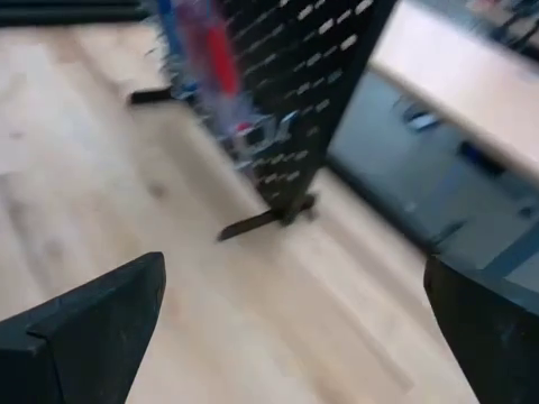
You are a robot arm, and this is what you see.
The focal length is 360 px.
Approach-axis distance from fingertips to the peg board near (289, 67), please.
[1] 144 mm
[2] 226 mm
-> [2]
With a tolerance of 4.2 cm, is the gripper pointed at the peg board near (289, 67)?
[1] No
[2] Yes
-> [1]
